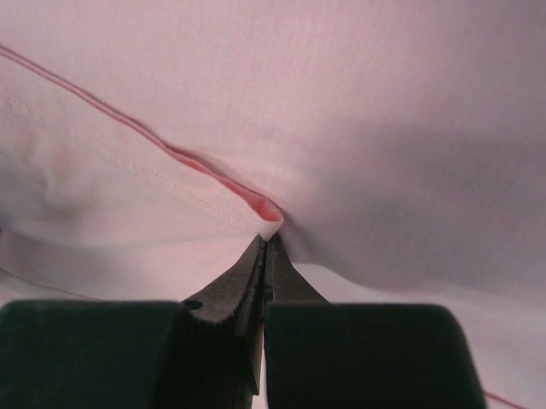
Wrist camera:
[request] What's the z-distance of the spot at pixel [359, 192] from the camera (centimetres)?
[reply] approx. 12.2 cm
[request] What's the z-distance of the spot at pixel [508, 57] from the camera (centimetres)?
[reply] approx. 8.8 cm
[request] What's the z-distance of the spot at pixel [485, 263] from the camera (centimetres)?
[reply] approx. 12.2 cm
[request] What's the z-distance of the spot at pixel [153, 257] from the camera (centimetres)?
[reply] approx. 18.0 cm
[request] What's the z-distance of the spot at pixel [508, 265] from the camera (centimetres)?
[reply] approx. 12.0 cm
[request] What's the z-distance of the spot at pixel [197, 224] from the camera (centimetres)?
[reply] approx. 15.5 cm
